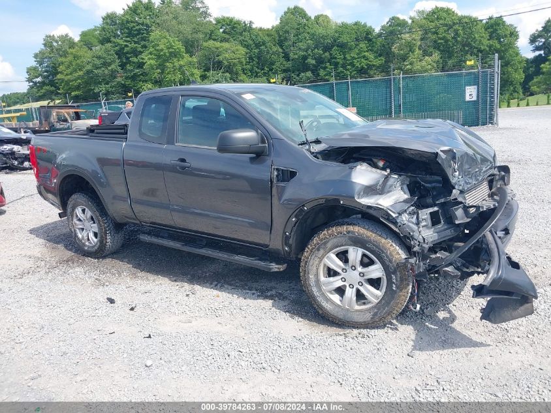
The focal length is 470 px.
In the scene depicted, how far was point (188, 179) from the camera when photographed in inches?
183

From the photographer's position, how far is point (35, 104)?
200 ft

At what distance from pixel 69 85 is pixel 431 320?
72857 mm

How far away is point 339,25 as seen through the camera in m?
68.1

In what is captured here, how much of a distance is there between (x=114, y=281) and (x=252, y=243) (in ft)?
5.96

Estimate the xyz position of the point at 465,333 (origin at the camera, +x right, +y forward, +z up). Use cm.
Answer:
(146, 362, -97)

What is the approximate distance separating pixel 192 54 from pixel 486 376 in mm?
65416

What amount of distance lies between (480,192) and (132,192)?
3536 millimetres

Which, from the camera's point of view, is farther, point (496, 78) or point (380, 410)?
point (496, 78)

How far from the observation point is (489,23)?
6979 centimetres

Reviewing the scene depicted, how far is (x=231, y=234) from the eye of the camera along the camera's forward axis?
451 centimetres

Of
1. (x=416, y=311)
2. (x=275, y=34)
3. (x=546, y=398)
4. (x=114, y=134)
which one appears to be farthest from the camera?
(x=275, y=34)

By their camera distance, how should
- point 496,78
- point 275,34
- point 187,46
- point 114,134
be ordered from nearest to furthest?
1. point 114,134
2. point 496,78
3. point 187,46
4. point 275,34

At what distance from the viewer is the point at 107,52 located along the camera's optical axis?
60.8 metres

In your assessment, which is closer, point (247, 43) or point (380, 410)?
point (380, 410)

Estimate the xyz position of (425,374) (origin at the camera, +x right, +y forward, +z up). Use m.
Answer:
(1.01, 3.15, -1.13)

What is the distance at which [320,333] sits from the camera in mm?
3779

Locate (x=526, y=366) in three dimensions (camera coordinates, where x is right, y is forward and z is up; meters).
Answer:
(1.68, 3.15, -1.07)

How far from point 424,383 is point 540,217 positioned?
13.2 feet

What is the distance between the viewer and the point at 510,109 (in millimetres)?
42891

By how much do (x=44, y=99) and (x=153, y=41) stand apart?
38280 mm

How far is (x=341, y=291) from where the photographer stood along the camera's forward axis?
3898 mm

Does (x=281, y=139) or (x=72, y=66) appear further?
(x=72, y=66)
